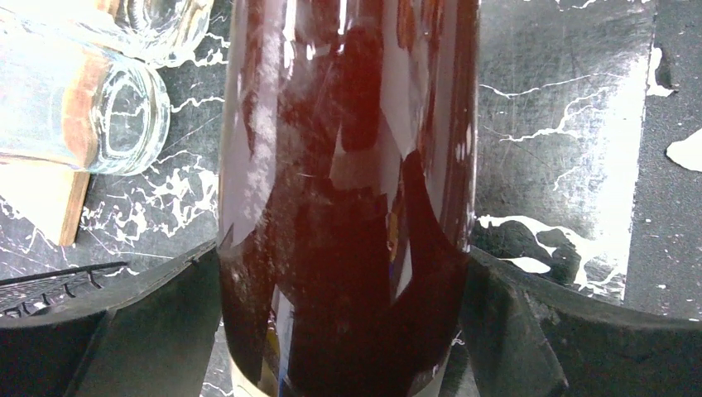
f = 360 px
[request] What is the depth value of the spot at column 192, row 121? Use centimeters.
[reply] 26.3
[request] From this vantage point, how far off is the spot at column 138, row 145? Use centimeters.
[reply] 26.0
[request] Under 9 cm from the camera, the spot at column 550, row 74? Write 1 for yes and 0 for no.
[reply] 0
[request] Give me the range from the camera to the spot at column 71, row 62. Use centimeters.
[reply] 22.2
